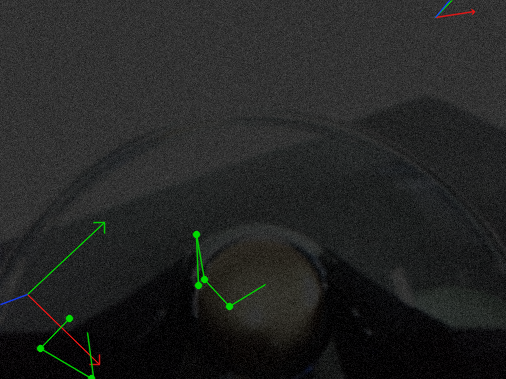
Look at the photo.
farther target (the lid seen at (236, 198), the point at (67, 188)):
the lid seen at (236, 198)
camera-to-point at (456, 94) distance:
41.5 in
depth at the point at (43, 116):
23.5 in
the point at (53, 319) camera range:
21.9 in
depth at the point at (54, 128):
24.2 in
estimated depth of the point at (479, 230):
7.1 in
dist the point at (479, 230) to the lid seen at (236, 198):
22.9 in
